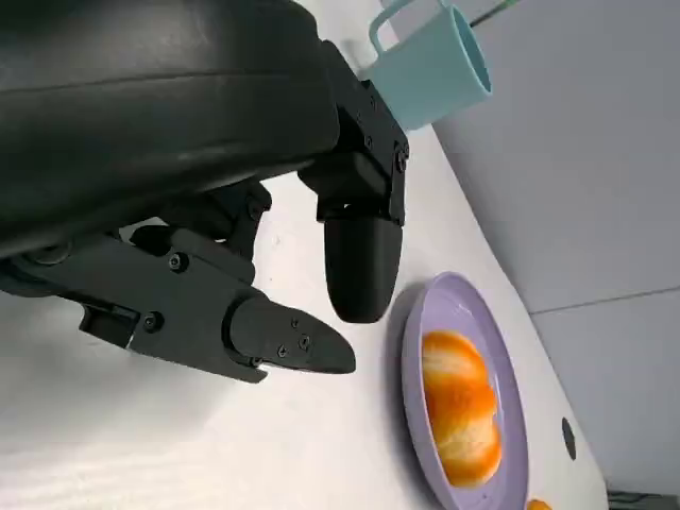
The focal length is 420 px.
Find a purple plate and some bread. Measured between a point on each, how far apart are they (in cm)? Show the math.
Purple plate: pixel (449, 305), depth ≈ 35.9 cm
Bread: pixel (459, 393), depth ≈ 25.9 cm
Offset in the image plane ≈ 4.7 cm
Depth offset = 35.9 - 25.9 = 10.0 cm
Distance = √(offset in the image plane² + depth offset²) = √(4.7² + 10.0²) = 11.0 cm
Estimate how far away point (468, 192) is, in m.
0.55
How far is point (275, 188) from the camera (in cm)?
23.9
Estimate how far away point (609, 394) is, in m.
0.58
